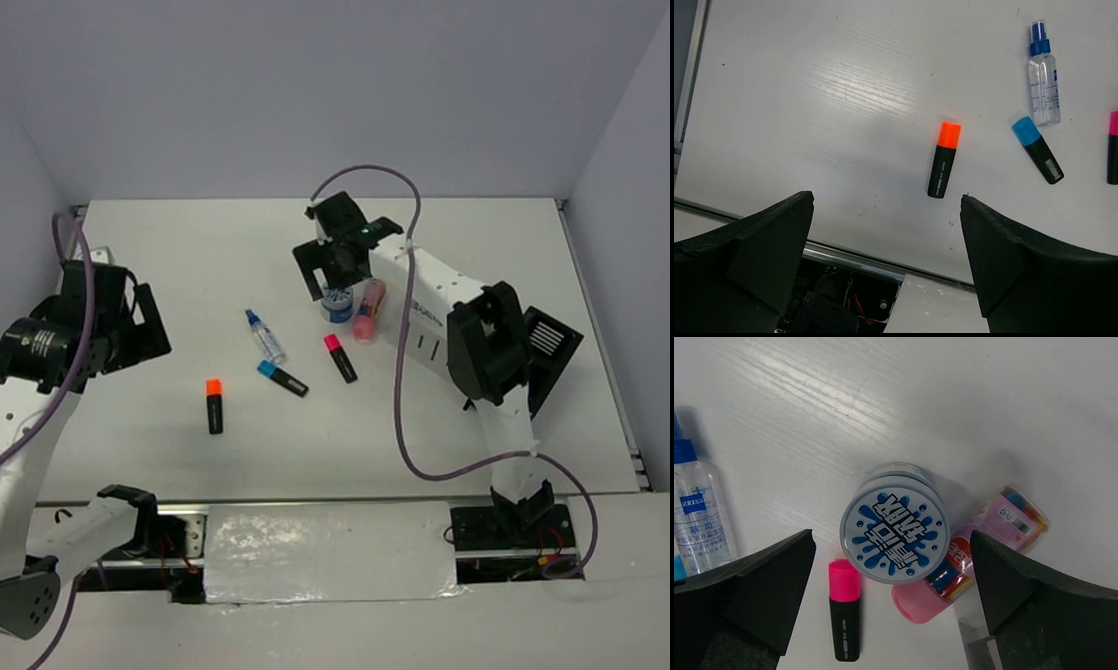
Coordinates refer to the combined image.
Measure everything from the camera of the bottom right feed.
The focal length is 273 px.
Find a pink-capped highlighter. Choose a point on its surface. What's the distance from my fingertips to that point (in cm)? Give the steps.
Where the fingertips would meet: at (891, 536), depth ≈ 14.9 cm
Pink-capped highlighter: at (844, 618), depth ≈ 23.9 cm
Forward = object depth - fingertip depth = 23.9 - 14.9 = 9.0 cm
Right of the fingertips ≈ -4.5 cm
Down from the fingertips ≈ 8.4 cm
Total distance = √(forward² + right² + down²) = √(9.0² + (-4.5)² + 8.4²) = 13.1 cm
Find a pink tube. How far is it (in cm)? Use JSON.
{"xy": [959, 553], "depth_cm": 19.8}
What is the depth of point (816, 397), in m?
0.199
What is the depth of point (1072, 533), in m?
0.229
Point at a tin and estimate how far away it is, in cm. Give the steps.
Location: (894, 523)
Edges: (842, 546), (942, 506)
Size in the image = √((942 - 842)² + (546 - 506)²) = 108 px
Physical size ≈ 6.2 cm
Depth = focal length · physical size / size in the image = 273 · 6.2 / 108 = 15.7 cm
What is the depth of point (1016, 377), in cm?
19.5
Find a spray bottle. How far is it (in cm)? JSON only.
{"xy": [698, 525], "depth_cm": 20.2}
